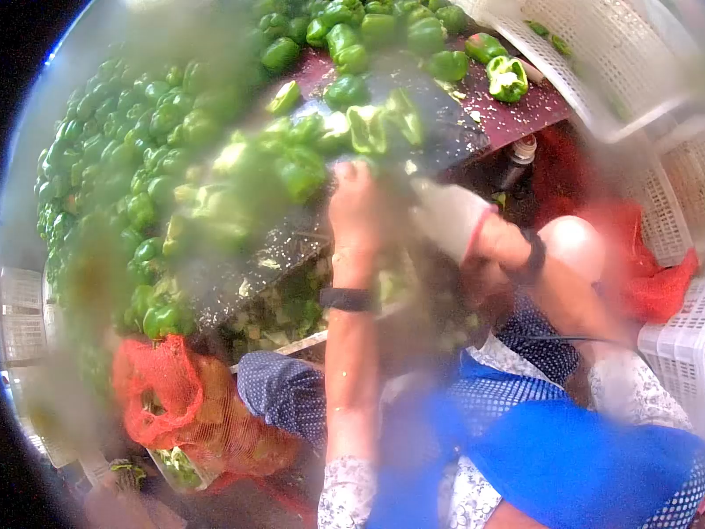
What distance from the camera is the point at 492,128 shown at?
0.40 m

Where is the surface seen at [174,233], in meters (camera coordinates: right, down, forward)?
(-0.396, -0.069, 0.496)

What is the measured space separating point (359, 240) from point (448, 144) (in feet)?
0.83

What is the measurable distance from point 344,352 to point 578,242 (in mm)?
337

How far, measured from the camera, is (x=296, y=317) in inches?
21.58

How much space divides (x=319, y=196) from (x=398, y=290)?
21.9cm

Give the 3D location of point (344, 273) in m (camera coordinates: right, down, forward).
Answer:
(-0.009, 0.010, 0.315)

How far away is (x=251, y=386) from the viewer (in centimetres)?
38.7

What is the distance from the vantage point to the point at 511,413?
0.727 feet

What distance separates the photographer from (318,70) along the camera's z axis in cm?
51.7

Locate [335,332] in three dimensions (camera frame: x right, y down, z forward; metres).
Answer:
(-0.021, 0.078, 0.308)

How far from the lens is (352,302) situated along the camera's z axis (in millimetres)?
309

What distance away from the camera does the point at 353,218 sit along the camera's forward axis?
0.31 metres

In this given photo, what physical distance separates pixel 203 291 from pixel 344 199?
36.5 cm

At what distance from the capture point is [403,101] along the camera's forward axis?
0.39 m

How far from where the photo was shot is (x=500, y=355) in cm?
37.6
